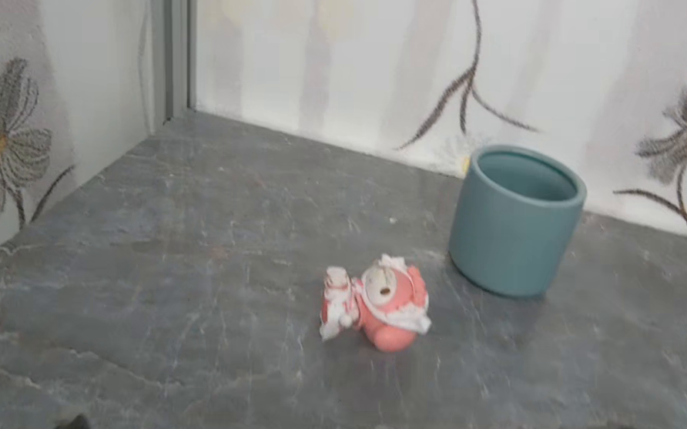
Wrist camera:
[request] From where this photo was taken, how far away is pixel (x=472, y=12) in cm? No need to be exact. Format: JSON
[reply] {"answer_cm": 45}
[request] Which of the teal cup at (x=514, y=229) and pixel (x=621, y=33) is at the front, depth-wise? Format: JSON
[reply] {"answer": "teal cup at (x=514, y=229)"}
[request] Pixel (x=623, y=24): less than 90 cm from camera? Format: JSON
[reply] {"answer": true}
[request] Depth of pixel (x=645, y=38) from the viewer in cm? No need to be exact. Format: JSON
[reply] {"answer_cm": 43}
[request] Camera-to-pixel (x=541, y=248) range in cm? No need to be exact. Format: JSON
[reply] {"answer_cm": 33}
[request] I want to know how far pixel (x=472, y=12) is from the teal cup at (x=514, y=229). Report lengths in cm. No need to be exact. Format: JSON
[reply] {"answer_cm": 22}
[request] depth of pixel (x=276, y=293)
Report lengths in cm. No need to be exact. Format: JSON
[reply] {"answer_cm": 33}
